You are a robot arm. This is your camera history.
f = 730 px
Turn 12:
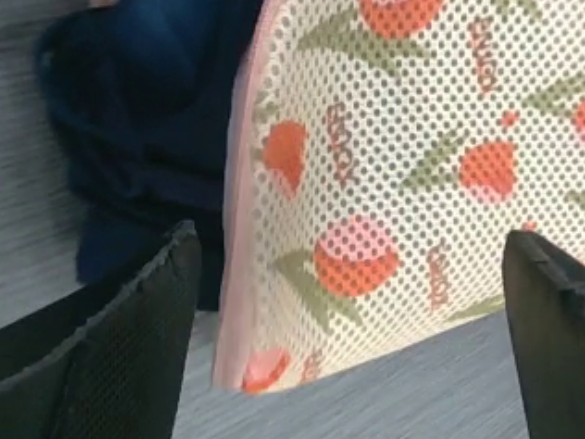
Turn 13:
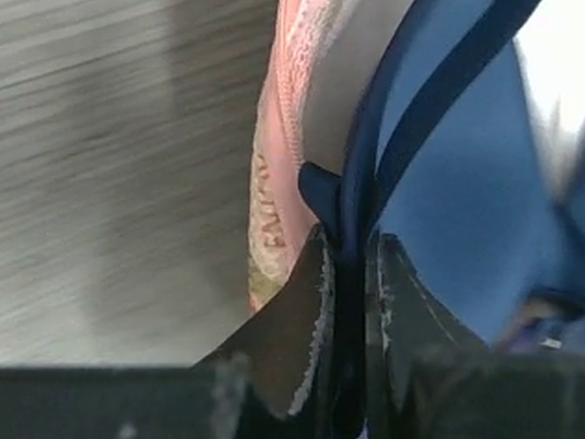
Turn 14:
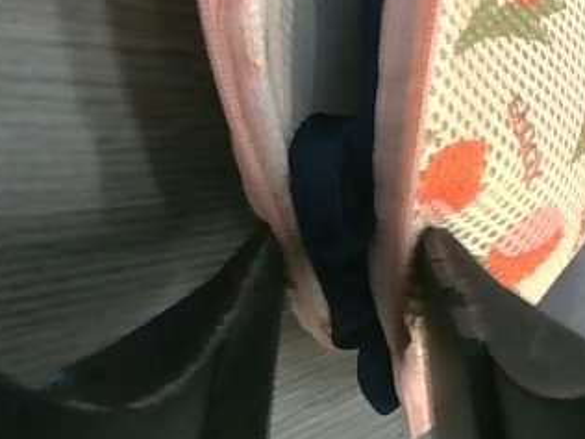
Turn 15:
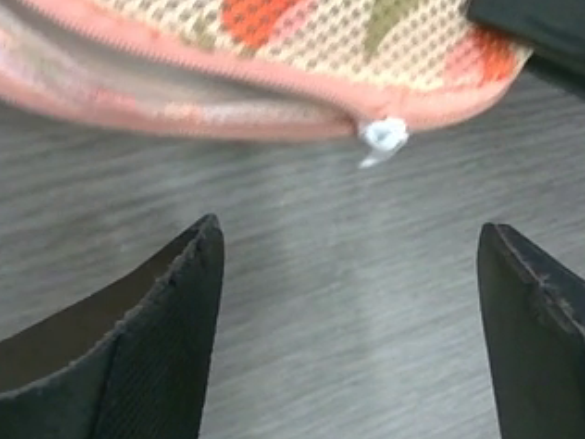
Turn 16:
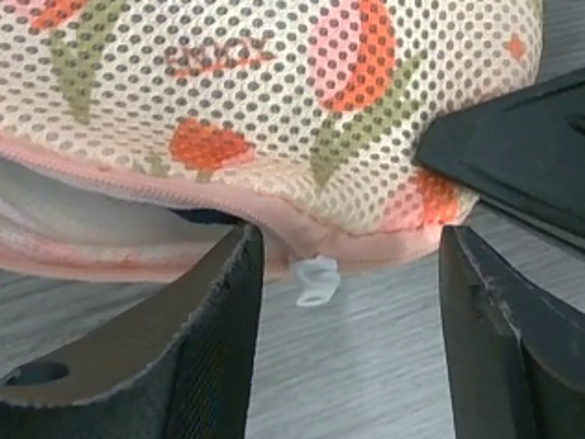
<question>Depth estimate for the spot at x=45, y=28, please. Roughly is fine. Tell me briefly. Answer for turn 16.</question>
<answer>Around 150 millimetres.</answer>
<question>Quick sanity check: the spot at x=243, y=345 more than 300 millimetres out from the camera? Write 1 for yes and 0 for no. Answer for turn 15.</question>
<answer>0</answer>
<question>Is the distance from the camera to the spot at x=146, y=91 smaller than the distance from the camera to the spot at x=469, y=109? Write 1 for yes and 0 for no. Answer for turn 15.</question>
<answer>1</answer>
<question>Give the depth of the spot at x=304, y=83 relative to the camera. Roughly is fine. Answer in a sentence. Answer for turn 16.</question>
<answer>The camera is 160 millimetres from the spot at x=304, y=83.</answer>
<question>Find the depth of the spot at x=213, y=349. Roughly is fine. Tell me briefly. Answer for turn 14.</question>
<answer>Close to 89 millimetres.</answer>
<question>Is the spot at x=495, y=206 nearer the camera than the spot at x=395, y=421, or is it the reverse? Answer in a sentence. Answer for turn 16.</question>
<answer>The spot at x=495, y=206 is nearer the lens.</answer>
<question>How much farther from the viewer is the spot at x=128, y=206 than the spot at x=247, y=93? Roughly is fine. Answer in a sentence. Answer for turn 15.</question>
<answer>The gap is 46 millimetres.</answer>
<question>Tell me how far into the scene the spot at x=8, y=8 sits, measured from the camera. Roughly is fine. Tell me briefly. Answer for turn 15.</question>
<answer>Depth: 139 millimetres.</answer>
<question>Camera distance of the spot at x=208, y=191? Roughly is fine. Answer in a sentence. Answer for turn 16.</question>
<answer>I'd say 158 millimetres.</answer>
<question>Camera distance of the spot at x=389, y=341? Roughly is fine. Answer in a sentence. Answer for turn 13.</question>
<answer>The spot at x=389, y=341 sits about 86 millimetres away.</answer>
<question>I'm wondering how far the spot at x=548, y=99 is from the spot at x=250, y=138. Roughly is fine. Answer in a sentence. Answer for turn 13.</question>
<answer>That's roughly 95 millimetres.</answer>
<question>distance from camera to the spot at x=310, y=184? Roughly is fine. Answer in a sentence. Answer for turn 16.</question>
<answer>Its depth is about 164 millimetres.</answer>
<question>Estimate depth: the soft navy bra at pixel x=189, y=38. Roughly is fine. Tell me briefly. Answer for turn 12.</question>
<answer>Around 159 millimetres.</answer>
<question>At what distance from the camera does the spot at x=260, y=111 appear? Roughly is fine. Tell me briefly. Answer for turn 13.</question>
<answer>Depth: 176 millimetres.</answer>
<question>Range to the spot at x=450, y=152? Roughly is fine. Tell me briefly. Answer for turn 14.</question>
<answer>134 millimetres from the camera.</answer>
